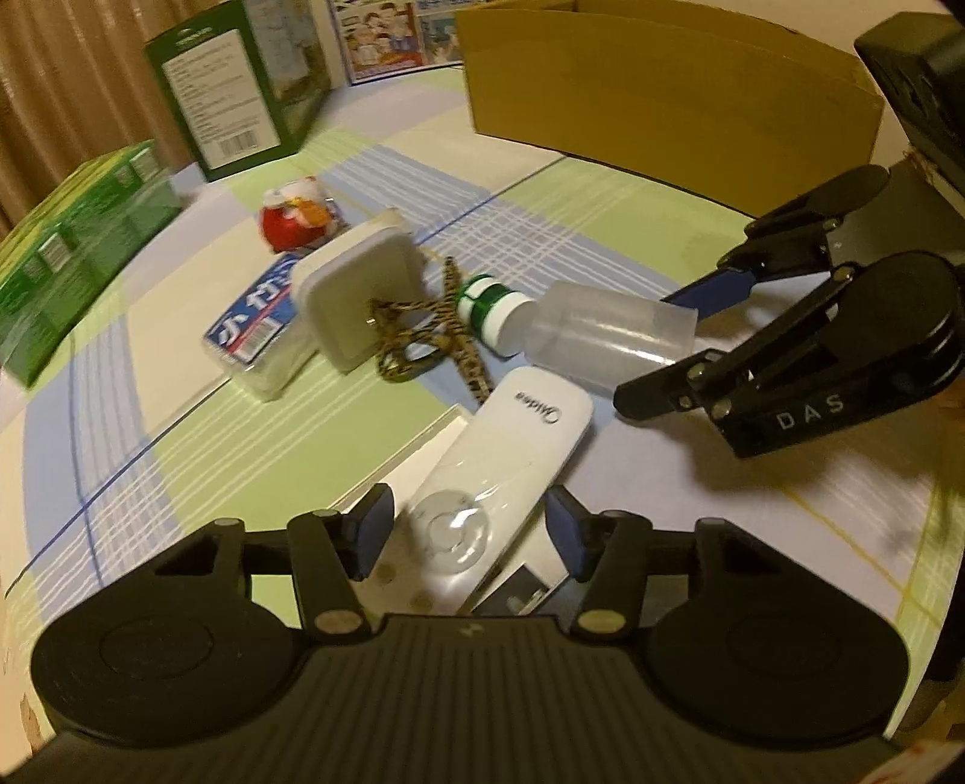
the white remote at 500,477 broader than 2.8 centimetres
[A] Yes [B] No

A

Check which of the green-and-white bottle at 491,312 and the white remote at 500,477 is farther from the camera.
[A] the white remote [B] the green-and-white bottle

B

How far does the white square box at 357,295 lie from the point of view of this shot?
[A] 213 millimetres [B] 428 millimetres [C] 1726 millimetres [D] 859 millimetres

A

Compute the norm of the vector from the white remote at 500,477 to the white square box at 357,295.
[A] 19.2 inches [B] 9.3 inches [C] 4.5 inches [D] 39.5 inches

C

